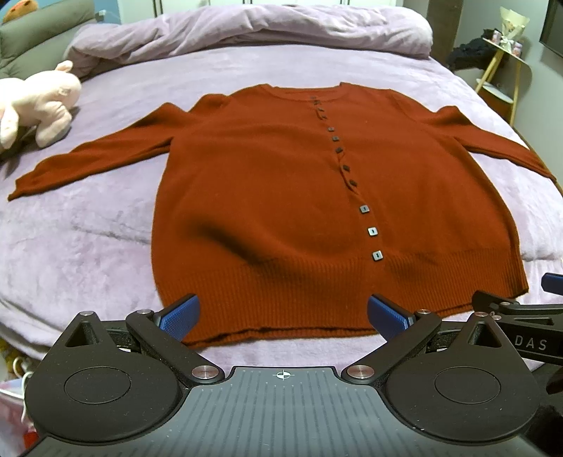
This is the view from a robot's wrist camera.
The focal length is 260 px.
camera-nearest of pixel (x=436, y=179) and pixel (x=329, y=272): pixel (x=329, y=272)
pixel (x=480, y=176) z-depth (cm): 32
estimated depth of pixel (x=424, y=118) (cm): 44
front-most of pixel (x=115, y=278), pixel (x=69, y=117): pixel (x=115, y=278)
estimated depth of pixel (x=230, y=316) (cm): 23
d(pixel (x=115, y=278), pixel (x=424, y=118)) (cm): 59
